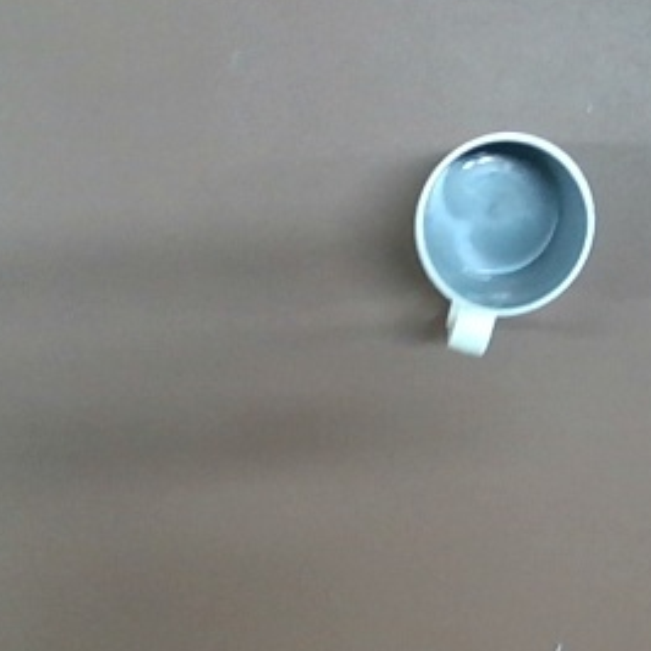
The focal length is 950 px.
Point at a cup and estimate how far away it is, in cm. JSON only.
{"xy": [502, 221], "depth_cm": 52.8}
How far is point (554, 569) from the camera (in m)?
0.581
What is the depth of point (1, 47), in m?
0.519
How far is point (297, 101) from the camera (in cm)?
52.1
